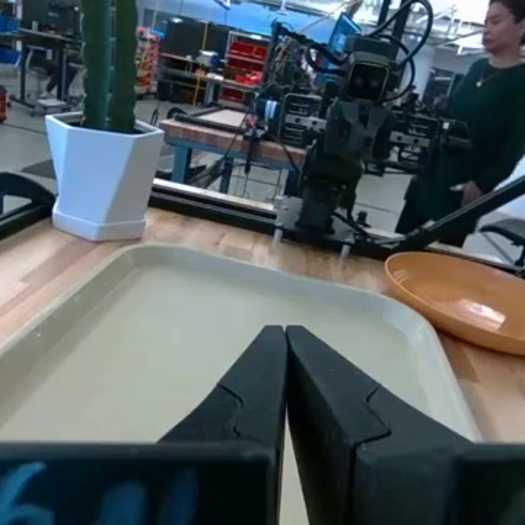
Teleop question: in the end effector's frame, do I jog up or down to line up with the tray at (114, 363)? Move the gripper down.
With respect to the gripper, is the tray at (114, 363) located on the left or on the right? Looks like left.
